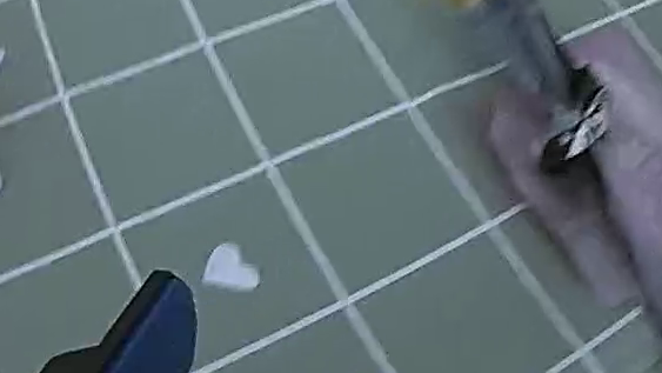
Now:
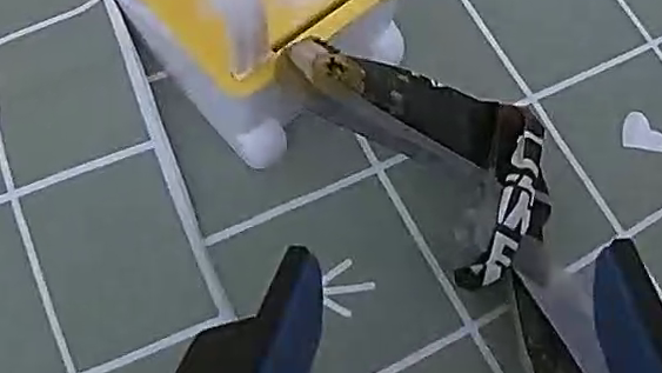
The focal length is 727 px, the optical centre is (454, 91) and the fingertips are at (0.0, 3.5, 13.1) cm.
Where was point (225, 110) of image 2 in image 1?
out of view
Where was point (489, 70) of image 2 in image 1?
[80, 199]
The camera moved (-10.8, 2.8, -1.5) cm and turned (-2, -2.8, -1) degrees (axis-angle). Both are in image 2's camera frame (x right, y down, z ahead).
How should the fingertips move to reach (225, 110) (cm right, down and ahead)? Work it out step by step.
Same point in image 1: out of view, so can't triangulate
Depth by eye ≈ 16.4 cm
Right of the camera ≈ -5.4 cm
Down from the camera ≈ 0.4 cm
Offset = (right, down, depth) - fingertips = (-5.4, 0.4, 16.4) - (0.0, 3.5, 13.1) = (-5.4, -3.1, 3.3) cm
Between the fingers? no
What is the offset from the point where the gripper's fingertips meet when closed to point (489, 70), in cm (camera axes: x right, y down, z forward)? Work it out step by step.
Same point in image 1: (80, 199)
Lens distortion: too large to triangulate
Depth by eye ≈ 20.7 cm
Right of the camera = (x - centre x) * depth / focal length = (489 - 454) * 20.7 / 727 = 1.0 cm
Down from the camera = (y - centre y) * depth / focal length = (70 - 91) * 20.7 / 727 = -0.6 cm
Offset = (right, down, depth) - fingertips = (1.0, -0.6, 20.7) - (0.0, 3.5, 13.1) = (1.0, -4.1, 7.6) cm
Between the fingers? no
